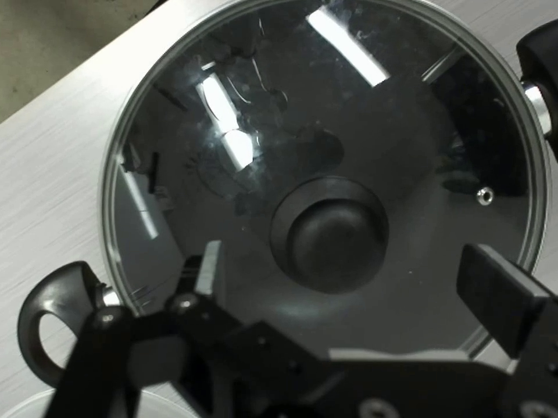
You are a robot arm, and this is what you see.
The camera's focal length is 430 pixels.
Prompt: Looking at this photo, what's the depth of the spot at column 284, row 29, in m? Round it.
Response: 0.22 m

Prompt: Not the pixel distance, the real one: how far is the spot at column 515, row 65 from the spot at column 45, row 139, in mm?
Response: 373 mm

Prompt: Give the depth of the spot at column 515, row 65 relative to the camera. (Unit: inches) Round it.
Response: 13 in

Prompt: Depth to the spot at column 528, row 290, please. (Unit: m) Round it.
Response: 0.13 m

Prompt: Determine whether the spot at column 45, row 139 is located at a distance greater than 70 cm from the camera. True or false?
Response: false

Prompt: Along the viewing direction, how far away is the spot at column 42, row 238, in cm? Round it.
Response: 35 cm

